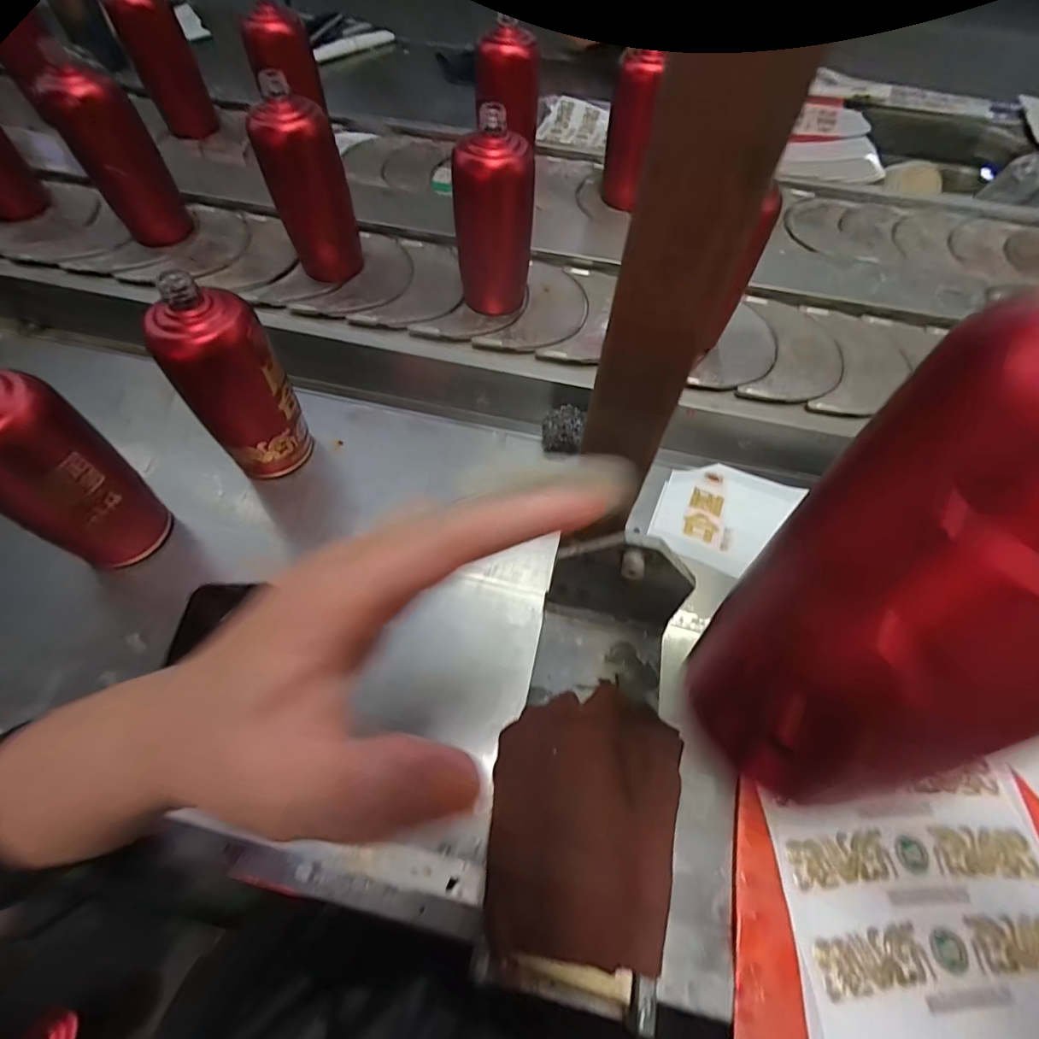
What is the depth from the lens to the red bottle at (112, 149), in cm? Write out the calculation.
Edges: (51, 56), (185, 239)
Actual size across the line of sight ≈ 27.2 cm
Apparent size = √((185 − 51)² + (239 − 56)²) = 227 px
Focal length ≈ 490 px
Distance = focal length × actual size / apparent size = 490 × 27.2 / 227 = 58.7 cm
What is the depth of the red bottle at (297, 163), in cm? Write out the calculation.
Edges: (265, 70), (345, 282)
Actual size across the line of sight ≈ 25.7 cm
Apparent size = √((345 − 265)² + (282 − 70)²) = 227 px
Distance = focal length × actual size / apparent size = 490 × 25.7 / 227 = 55.5 cm
